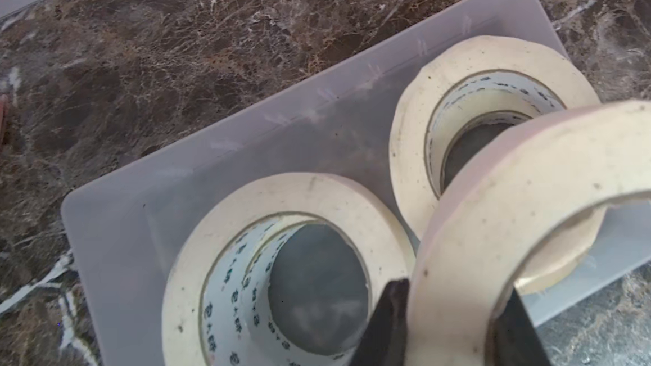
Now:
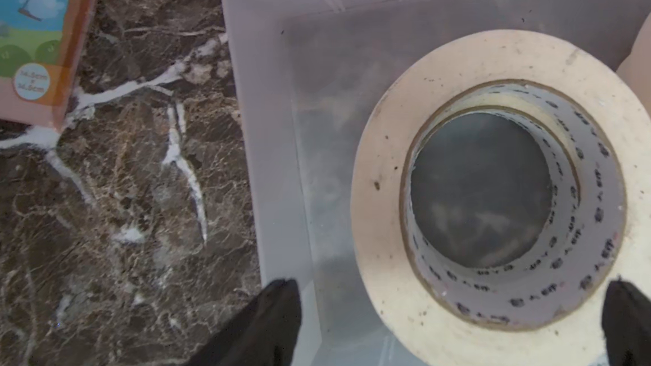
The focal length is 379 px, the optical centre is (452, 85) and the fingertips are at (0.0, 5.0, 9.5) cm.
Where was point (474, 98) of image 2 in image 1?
[256, 233]
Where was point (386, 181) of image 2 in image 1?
[187, 323]
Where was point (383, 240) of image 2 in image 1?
out of view
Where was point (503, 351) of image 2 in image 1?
out of view
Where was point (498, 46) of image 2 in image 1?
[257, 193]
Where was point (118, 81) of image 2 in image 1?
[13, 289]
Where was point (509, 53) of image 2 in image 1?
[264, 196]
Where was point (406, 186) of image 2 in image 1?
[212, 317]
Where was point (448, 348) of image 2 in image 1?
out of view
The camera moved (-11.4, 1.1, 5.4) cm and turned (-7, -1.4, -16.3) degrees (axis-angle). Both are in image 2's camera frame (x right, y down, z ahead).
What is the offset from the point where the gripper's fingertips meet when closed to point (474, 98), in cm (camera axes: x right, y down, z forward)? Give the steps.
Same point in image 1: (256, 233)
Lens distortion: small
Without the rotation = (256, 233) rotated by (7, 1.4, 16.3) degrees = (247, 125)
Parallax in x = 247 - 474 = -227 px
Pixels from centre = 247 - 452 = -205 px
Depth = (focal length · move right - pixels from centre · move ahead) / parallax = (379 · (-11.4) - (-205) · 5.4) / (-227) = (-4320.6 - (-1107)) / (-227) = -3213.6 / (-227) = 14.2 cm
Right of the camera = (x - centre x) · depth / focal length = (474 - 452) · 14.2 / 379 = 0.8 cm
Down from the camera = (y - centre y) · depth / focal length = (98 - 85) · 14.2 / 379 = 0.5 cm
From the fingertips = (right, down, depth) - fingertips = (0.8, 0.5, 14.2) - (0.0, 5.0, 9.5) = (0.8, -4.5, 4.7) cm
Between the fingers? no
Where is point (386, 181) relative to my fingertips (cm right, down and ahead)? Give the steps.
Same point in image 1: (187, 323)
Lens distortion: small
Without the rotation = (187, 323) rotated by (7, 1.4, 16.3) degrees = (168, 185)
Parallax in x = 168 - 386 = -218 px
Pixels from centre = 168 - 452 = -284 px
Depth = (focal length · move right - pixels from centre · move ahead) / parallax = (379 · (-11.4) - (-284) · 5.4) / (-218) = (-4320.6 - (-1533.6)) / (-218) = -2787 / (-218) = 12.8 cm
Right of the camera ≈ -2.2 cm
Down from the camera ≈ 3.0 cm
From the fingertips = (right, down, depth) - fingertips = (-2.2, 3.0, 12.8) - (0.0, 5.0, 9.5) = (-2.2, -2.0, 3.3) cm
Between the fingers? no
